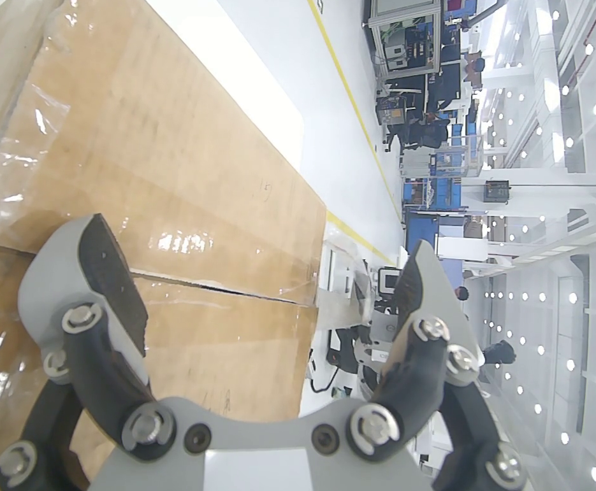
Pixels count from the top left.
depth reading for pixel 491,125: 723 cm
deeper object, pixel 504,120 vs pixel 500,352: pixel 504,120
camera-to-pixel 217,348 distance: 19 cm
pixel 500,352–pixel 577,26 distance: 650 cm
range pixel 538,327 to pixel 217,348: 933 cm
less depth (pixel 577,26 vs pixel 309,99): pixel 309,99
